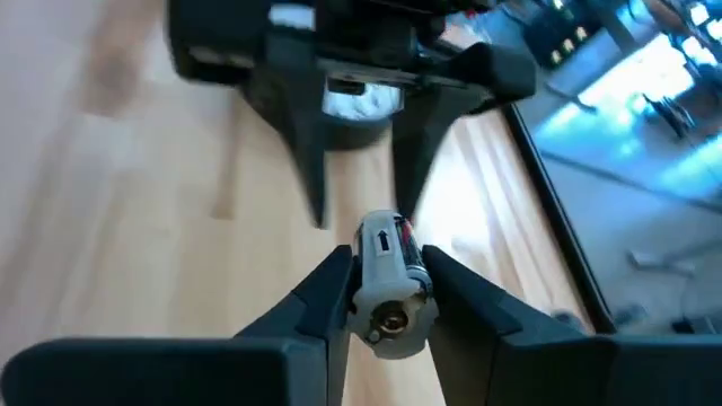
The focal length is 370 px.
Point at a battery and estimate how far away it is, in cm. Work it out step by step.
Location: (388, 281)
Opposite edges: (360, 281), (432, 289)
Apparent span = √((432 − 360)² + (289 − 281)²) = 72 px
Actual span ≈ 1.6 cm
Depth = focal length × actual span ÷ apparent span = 370 × 1.6 ÷ 72 = 8.2 cm
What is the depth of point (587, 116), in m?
3.221
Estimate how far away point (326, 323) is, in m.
0.063
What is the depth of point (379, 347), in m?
0.085
